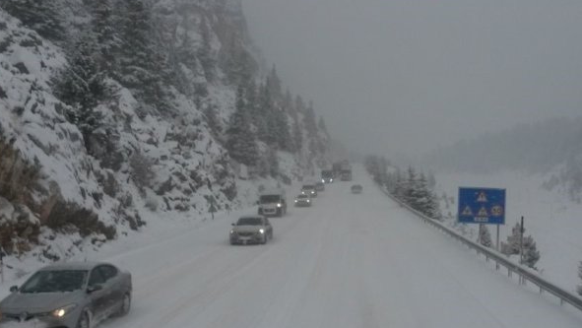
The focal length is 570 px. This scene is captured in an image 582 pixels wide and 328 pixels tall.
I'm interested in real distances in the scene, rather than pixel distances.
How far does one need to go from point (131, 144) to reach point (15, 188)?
645 inches

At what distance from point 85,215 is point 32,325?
44.5ft

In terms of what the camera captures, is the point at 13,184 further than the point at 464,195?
No

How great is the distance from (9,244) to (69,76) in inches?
483

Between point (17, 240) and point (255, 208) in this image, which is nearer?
point (17, 240)

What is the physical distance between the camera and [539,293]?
1442 centimetres

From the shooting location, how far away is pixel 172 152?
139 ft

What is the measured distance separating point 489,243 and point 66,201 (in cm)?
3418

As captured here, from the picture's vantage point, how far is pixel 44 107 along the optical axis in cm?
2497

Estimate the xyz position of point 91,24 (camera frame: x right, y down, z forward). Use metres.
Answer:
(-15.83, -11.11, 48.07)

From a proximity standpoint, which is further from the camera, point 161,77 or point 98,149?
point 161,77

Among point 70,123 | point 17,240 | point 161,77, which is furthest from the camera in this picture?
point 161,77

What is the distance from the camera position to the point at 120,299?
12.6m

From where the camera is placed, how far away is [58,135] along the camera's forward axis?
24.7 metres

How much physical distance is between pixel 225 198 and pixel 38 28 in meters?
18.8

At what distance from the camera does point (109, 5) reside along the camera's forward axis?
154 feet

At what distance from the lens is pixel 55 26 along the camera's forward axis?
41.0m

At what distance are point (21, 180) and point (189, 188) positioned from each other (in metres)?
21.1

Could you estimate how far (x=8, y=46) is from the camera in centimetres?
2907

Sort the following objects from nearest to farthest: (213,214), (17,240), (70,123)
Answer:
1. (17,240)
2. (70,123)
3. (213,214)

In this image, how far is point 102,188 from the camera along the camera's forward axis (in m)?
27.8

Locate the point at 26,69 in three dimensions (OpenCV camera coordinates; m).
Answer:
(-12.15, -4.32, 27.99)

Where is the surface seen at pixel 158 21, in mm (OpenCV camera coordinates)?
(-17778, -19238, 80485)
